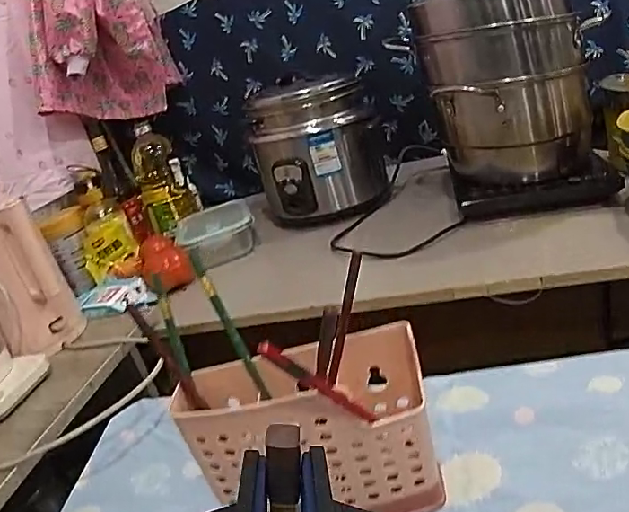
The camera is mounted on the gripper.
<question>Say the depth of point (x=543, y=141). Reply in plain English.</question>
<answer>In camera coordinates, point (x=543, y=141) has a depth of 80.8 cm.</answer>
<question>Do you think point (x=371, y=157) or point (x=511, y=157) is closer to the camera? Reply in plain English.</question>
<answer>Between point (x=371, y=157) and point (x=511, y=157), the one closer to the camera is point (x=511, y=157).</answer>
<question>What is the depth value of point (x=177, y=301)? Reply in plain English.</question>
<answer>The distance between the camera and point (x=177, y=301) comes out to 91.6 cm.</answer>
<question>From this vantage point, how far off is point (x=252, y=135)? Reply in plain English.</question>
<answer>The distance from the camera to point (x=252, y=135) is 104.0 cm.</answer>
<question>How much more distant than point (x=380, y=164) is point (x=167, y=101)? Reply in plain English.</question>
<answer>Point (x=167, y=101) sits deeper in the scene than point (x=380, y=164), by 26.7 cm.</answer>
<question>how far between point (x=511, y=157) and point (x=543, y=141)
Reply in plain English.</question>
<answer>The distance separating point (x=511, y=157) and point (x=543, y=141) is roughly 5.9 cm.</answer>
<question>Roughly how far is point (x=167, y=101) from point (x=252, y=135) in the actual scene? Reply in plain English.</question>
<answer>From point (x=167, y=101) to point (x=252, y=135) it is 41.7 cm.</answer>
